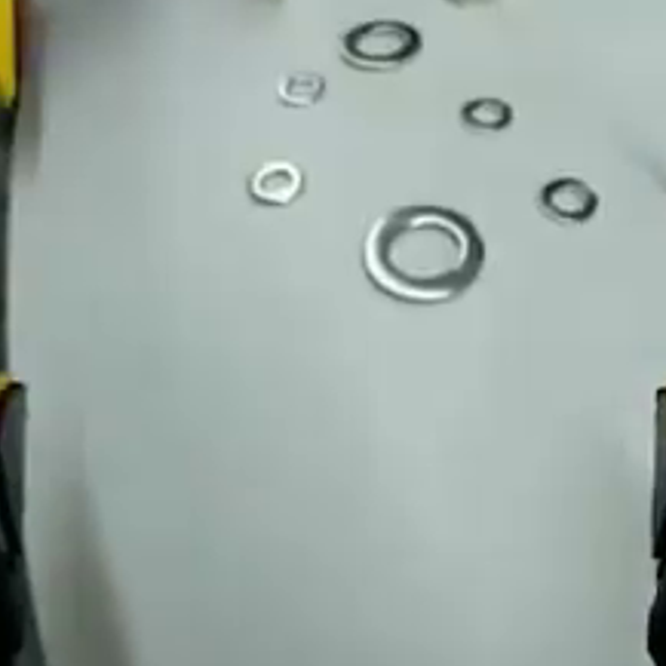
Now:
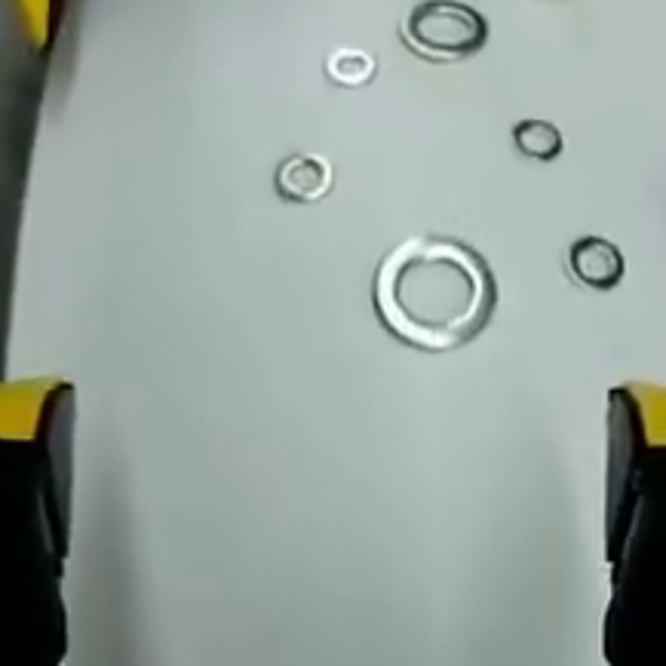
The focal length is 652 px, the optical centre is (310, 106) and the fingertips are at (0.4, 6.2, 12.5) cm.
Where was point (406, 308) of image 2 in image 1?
[397, 270]
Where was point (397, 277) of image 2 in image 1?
[383, 246]
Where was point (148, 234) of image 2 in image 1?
[134, 256]
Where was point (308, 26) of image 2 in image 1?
[255, 64]
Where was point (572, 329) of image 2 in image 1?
[560, 260]
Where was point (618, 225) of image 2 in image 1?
[582, 166]
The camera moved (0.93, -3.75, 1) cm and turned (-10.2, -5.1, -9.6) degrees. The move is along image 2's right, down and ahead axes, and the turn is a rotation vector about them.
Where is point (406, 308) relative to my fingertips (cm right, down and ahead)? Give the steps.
Same point in image 1: (397, 270)
Lens distortion: small
Without the rotation = (397, 270) rotated by (10.2, 5.1, 9.6) degrees = (435, 169)
Disparity in y = 169 − 308 = -139 px
Pixels from centre = 169 − 106 = 63 px
Depth = (focal length × move down − pixels from centre × move ahead) / disparity = (652 × (-3.75) − 63 × 1) / (-139) = (-2445 − 63) / (-139) = -2508 / (-139) = 18.0 cm
Right of the camera ≈ 2.8 cm
Down from the camera ≈ 5.8 cm
From the fingertips = (right, down, depth) − fingertips = (2.8, 5.8, 18.0) − (0.4, 6.2, 12.5) = (2.4, -0.4, 5.5) cm
Between the fingers? no
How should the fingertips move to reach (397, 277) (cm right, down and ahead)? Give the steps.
Same point in image 1: (383, 246)
Lens distortion: small
Without the rotation = (383, 246) rotated by (10.2, 5.1, 9.6) degrees = (425, 144)
Disparity in y = 144 − 277 = -133 px
Pixels from centre = 144 − 106 = 38 px
Depth = (focal length × move down − pixels from centre × move ahead) / disparity = (652 × (-3.75) − 38 × 1) / (-133) = (-2445 − 38) / (-133) = -2483 / (-133) = 18.7 cm
Right of the camera ≈ 2.6 cm
Down from the camera ≈ 5.0 cm
From the fingertips = (right, down, depth) − fingertips = (2.6, 5.0, 18.7) − (0.4, 6.2, 12.5) = (2.2, -1.2, 6.2) cm
Between the fingers? no
